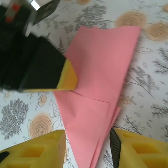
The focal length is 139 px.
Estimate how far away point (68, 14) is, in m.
0.25
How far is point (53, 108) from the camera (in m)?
0.20
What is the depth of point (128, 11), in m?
0.20
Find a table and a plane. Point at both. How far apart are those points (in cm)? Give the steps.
Table: at (164, 69), depth ≈ 15.8 cm
Plane: at (96, 86), depth ≈ 17.5 cm
Difference in the image plane ≈ 7.9 cm
Depth difference = 17.5 - 15.8 = 1.7 cm
Distance = √(difference in the image plane² + depth difference²) = √(7.9² + 1.7²) = 8.1 cm
